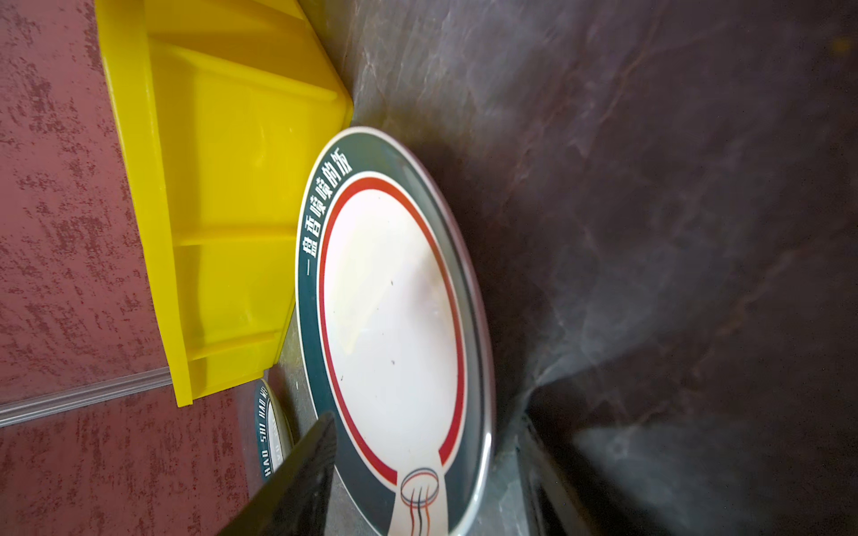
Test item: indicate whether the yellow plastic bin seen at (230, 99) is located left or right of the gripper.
left

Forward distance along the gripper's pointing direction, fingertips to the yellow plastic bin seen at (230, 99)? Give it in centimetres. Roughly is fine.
8 cm

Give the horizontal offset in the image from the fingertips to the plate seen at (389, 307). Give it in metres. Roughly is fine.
left by 0.02 m

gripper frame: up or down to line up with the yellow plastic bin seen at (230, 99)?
up

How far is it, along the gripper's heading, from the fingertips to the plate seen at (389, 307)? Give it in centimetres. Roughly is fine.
6 cm

